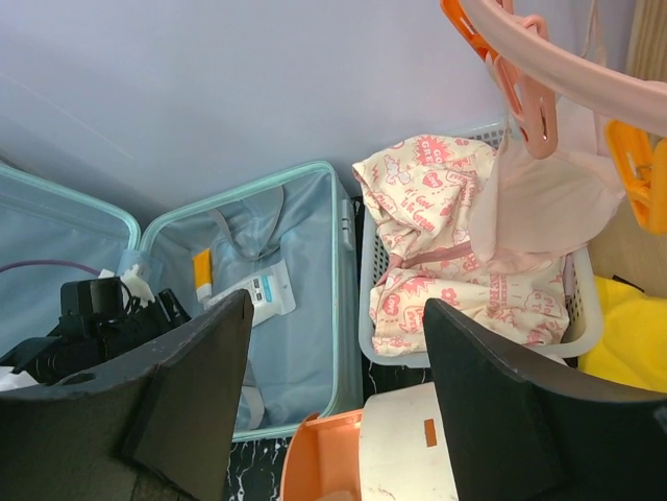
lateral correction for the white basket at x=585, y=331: 10 inches right.
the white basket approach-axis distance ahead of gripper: 5 inches.
